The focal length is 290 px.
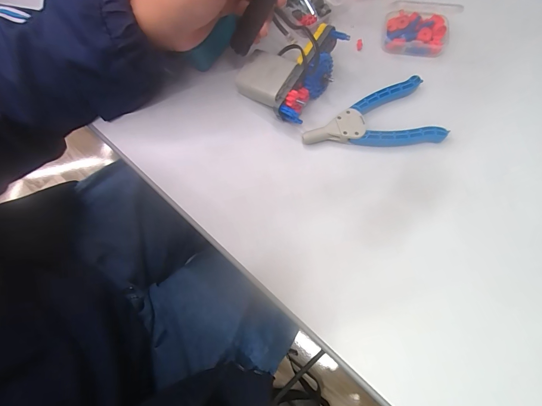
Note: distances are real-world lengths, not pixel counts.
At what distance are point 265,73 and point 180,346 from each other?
12.99 inches

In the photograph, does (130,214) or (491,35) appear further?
(130,214)

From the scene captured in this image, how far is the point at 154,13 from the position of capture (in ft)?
0.721

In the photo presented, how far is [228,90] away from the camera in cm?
30.3

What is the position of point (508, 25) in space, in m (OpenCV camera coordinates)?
(0.266, -0.200, 0.314)

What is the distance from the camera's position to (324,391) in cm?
75.7

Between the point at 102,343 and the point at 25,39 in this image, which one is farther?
the point at 102,343

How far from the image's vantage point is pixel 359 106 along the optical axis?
274 mm

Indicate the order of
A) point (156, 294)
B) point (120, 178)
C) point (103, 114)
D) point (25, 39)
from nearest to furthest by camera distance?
1. point (25, 39)
2. point (103, 114)
3. point (156, 294)
4. point (120, 178)

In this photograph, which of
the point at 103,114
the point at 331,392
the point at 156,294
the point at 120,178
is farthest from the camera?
the point at 331,392

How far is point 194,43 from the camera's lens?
0.848ft

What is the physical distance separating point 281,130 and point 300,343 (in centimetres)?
69.8

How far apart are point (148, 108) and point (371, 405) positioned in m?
0.844

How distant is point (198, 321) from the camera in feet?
1.233

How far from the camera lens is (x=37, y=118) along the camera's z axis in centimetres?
27.2

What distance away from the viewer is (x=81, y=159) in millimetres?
1010

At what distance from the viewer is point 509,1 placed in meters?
0.325

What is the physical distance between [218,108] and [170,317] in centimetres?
27.3

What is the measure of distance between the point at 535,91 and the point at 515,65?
3.4 centimetres

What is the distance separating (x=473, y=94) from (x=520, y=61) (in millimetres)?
70

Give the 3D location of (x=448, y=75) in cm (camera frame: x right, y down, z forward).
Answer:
(18.8, -13.6, 29.9)

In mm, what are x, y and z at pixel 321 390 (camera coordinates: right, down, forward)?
(132, 489, 759)
